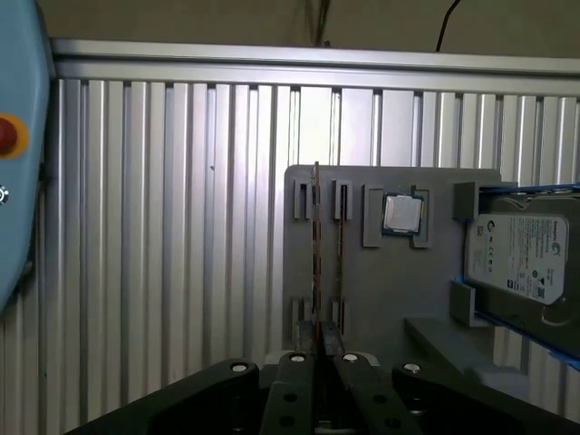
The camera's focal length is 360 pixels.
Operator: With the hard drive at 517,246 as zero, what's the depth of the processor at 402,214? I need it in centimeters. Reply in plain English.
Robot: Just about 6.1 cm.
Operator: Estimate the distance that separates the processor at 402,214 and the grey parts tray at 381,300. I need it in centimeters. Reply in plain English.
Robot: About 8.5 cm, straight-line.
Operator: Depth of the grey parts tray at 381,300 from the viewer? I need it in centimeters. Reply in plain English.
Robot: 34.0 cm or so.
Operator: Now find how far the spot at pixel 514,107 is from the hard drive at 517,246. I need it in centimeters. Reply in plain English.
Robot: Roughly 15.7 cm in a straight line.
Operator: Who's farther from the camera here, the spot at pixel 512,336 or the spot at pixel 42,124? Reply in plain English.
Robot: That's the spot at pixel 512,336.
Operator: What is the depth value of the spot at pixel 29,405? I need it in centimeters. Reply in plain English.
Robot: Roughly 34.5 cm.
Operator: From this vantage point, how far off is the spot at pixel 514,107? I need it in centimeters. Reply in plain English.
Robot: The depth is 34.1 cm.
Operator: Estimate how far from the lens the spot at pixel 308,305 is. I need it in centimeters. Reply in plain English.
Robot: It's roughly 33.2 cm from the lens.
